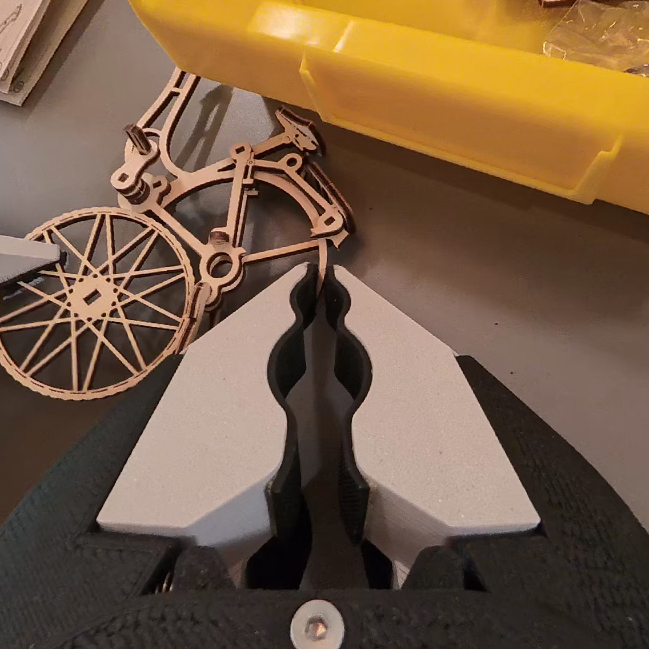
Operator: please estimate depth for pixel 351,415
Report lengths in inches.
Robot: Around 3.3 in.
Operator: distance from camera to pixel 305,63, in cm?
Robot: Looks like 11.9 cm.
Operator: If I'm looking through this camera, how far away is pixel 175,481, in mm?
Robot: The camera is 71 mm from pixel 175,481.
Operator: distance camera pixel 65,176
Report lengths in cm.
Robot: 20.3 cm from the camera.
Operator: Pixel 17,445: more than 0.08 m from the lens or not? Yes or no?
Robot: Yes
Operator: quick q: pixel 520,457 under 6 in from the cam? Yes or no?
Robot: Yes
